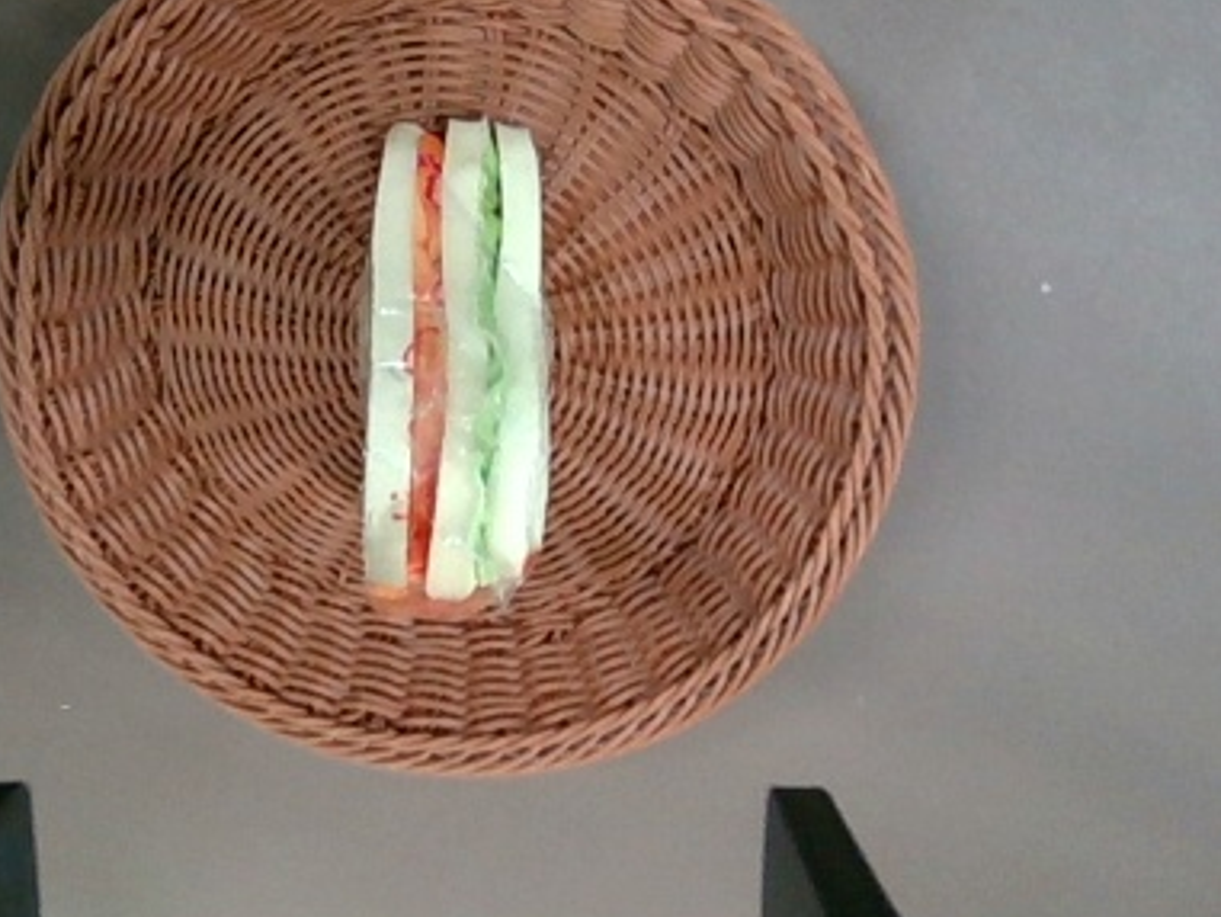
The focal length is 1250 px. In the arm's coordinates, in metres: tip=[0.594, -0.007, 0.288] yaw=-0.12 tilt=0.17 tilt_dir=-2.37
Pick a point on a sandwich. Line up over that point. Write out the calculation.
Sandwich: pixel (459, 363)
Spot straight below the gripper: (531, 378)
Error right in the picture: about -0.020 m
Error up in the picture: about 0.005 m
Picture right, in the arm's axes = (cos(yaw), sin(yaw)) = (cos(-0.12), sin(-0.12)) = (0.993, -0.120)
Picture up, in the arm's axes = (-sin(yaw), cos(yaw)) = (0.120, 0.993)
Move = error right * picture right + error up * picture up = -0.020 * (0.993, -0.120) + 0.005 * (0.120, 0.993) = (-0.019, 0.007) m
Target = tip + move = (0.594, -0.007) + (-0.019, 0.007) = (0.575, 0.000) m
Distance to move = sqrt((-0.019)^2 + 0.007^2) = 0.02025 m
Already lined up (within 0.02 m)? 0.02025 >= 0.02, so no
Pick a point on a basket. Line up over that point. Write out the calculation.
Basket: pixel (751, 165)
Spot straight below the gripper: (531, 378)
Error right in the picture: about 0.065 m
Error up in the picture: about 0.053 m
Picture right, in the arm's axes = (cos(yaw), sin(yaw)) = (cos(-0.12), sin(-0.12)) = (0.993, -0.120)
Picture up, in the arm's axes = (-sin(yaw), cos(yaw)) = (0.120, 0.993)
Move = error right * picture right + error up * picture up = 0.065 * (0.993, -0.120) + 0.053 * (0.120, 0.993) = (0.071, 0.045) m
Target = tip + move = (0.594, -0.007) + (0.071, 0.045) = (0.665, 0.038) m
Distance to move = sqrt(0.071^2 + 0.045^2) = 0.084 m
Already lined up (within 0.02 m)? 0.084 >= 0.02, so no
